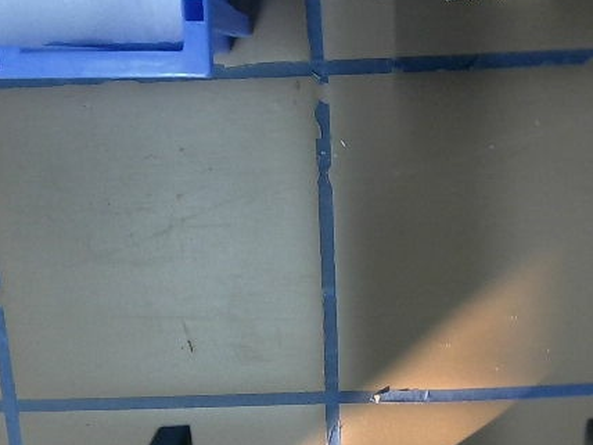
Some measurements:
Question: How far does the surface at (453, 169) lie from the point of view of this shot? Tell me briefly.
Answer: 437 mm, roughly.

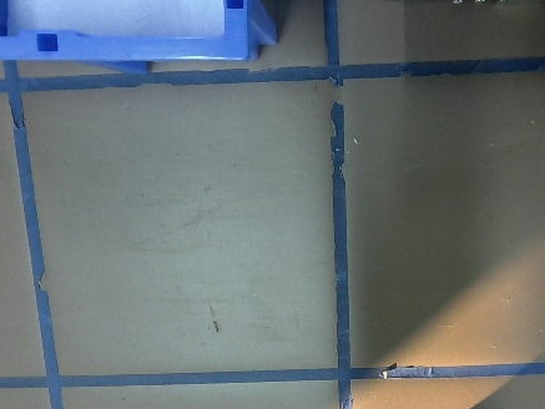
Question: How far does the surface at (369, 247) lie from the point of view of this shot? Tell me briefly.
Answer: 448 mm, roughly.

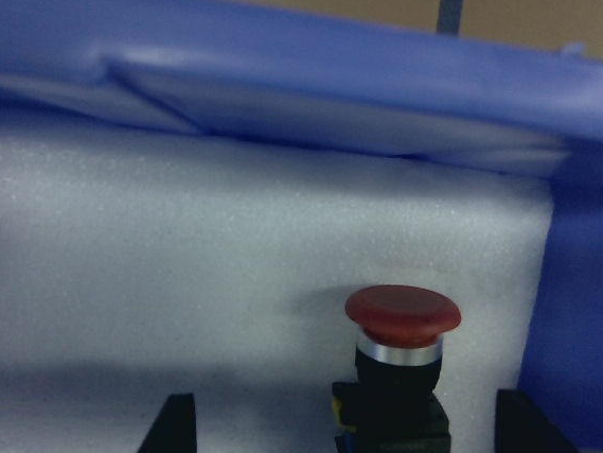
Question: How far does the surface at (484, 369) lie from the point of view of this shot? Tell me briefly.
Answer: 198 mm, roughly.

